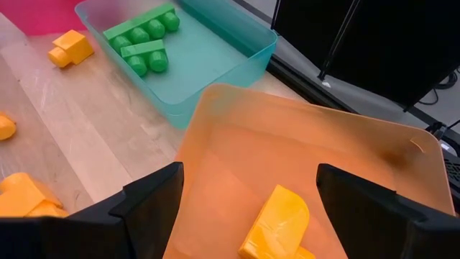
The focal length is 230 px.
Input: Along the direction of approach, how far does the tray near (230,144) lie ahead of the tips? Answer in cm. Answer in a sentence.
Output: The along-axis distance from the fingertips to the tray near (230,144) works out to 18.2cm.
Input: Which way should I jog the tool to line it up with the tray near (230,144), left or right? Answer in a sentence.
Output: Compared with the jaws, the tray near (230,144) is off to the left.
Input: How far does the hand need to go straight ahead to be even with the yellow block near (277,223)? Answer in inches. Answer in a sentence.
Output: Counting only the direction the gripper points, the yellow block near (277,223) is ahead of the jaw tips by 2.2in.
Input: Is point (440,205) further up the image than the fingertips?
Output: No.
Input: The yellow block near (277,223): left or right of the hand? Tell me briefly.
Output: The yellow block near (277,223) lies to the gripper's right.
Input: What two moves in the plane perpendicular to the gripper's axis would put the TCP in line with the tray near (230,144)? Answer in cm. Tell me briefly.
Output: Move 1.2cm left and 6.8cm down.
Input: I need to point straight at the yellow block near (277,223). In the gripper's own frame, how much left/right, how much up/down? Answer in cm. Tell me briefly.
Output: It's 2.7cm right and 8.2cm down in the gripper's frame.
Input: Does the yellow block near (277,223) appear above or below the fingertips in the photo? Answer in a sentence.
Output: The yellow block near (277,223) appears below the fingertips in the photo.
